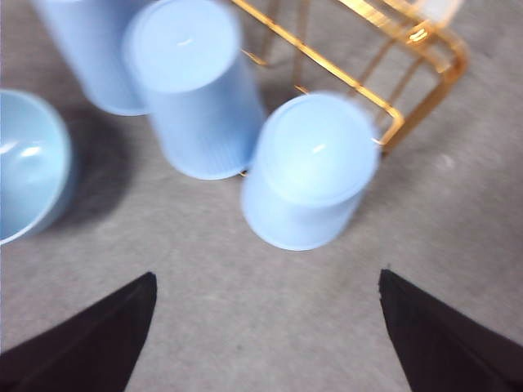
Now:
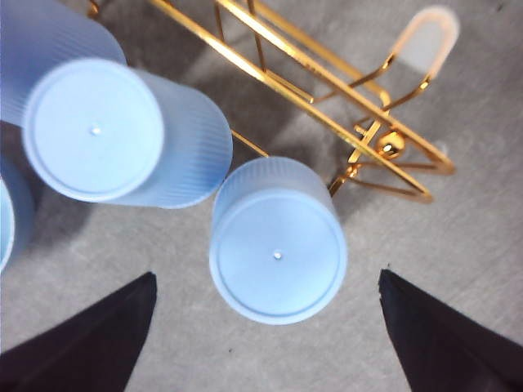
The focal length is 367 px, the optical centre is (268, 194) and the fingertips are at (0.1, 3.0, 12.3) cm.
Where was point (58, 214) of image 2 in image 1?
[93, 195]
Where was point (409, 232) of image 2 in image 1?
[420, 234]
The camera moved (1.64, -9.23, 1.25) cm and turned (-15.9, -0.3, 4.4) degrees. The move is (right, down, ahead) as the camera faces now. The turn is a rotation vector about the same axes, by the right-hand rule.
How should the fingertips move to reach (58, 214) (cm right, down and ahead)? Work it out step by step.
In image 1: (93, 195)
Lens distortion: small
Corrected for the turn = (93, 195) rotated by (15.9, 0.3, -4.4) degrees = (86, 105)
Parallax in y = 105 − 214 = -109 px
Pixels from centre = 105 − 194 = -89 px
Depth = (focal length × move down − pixels from centre × move ahead) ÷ parallax = (367 × (-9.23) − (-89) × 1.25) ÷ (-109) = (-3387.41 − (-111.25)) ÷ (-109) = -3276.16 ÷ (-109) = 30.1 cm
Right of the camera ≈ -17.0 cm
Down from the camera ≈ 1.6 cm
From the fingertips = (right, down, depth) − fingertips = (-17.0, 1.6, 30.1) − (0.1, 3.0, 12.3) = (-17.1, -1.4, 17.8) cm
If I closed now, would that point be between the fingertips? no
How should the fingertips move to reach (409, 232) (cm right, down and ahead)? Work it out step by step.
In image 1: (420, 234)
Lens distortion: small
Corrected for the turn = (420, 234) rotated by (15.9, 0.3, -4.4) degrees = (423, 119)
Parallax in y = 119 − 232 = -113 px
Pixels from centre = 119 − 194 = -75 px
Depth = (focal length × move down − pixels from centre × move ahead) ÷ parallax = (367 × (-9.23) − (-75) × 1.25) ÷ (-113) = (-3387.41 − (-93.75)) ÷ (-113) = -3293.66 ÷ (-113) = 29.1 cm
Right of the camera = (x − centre x) × depth ÷ focal length = (409 − 268) × 29.1 ÷ 367 = 11.2 cm
Down from the camera = (y − centre y) × depth ÷ focal length = (232 − 194) × 29.1 ÷ 367 = 3.0 cm
From the fingertips = (right, down, depth) − fingertips = (11.2, 3.0, 29.1) − (0.1, 3.0, 12.3) = (11.1, 0.0, 16.8) cm
If I closed now, would that point be between the fingertips? no
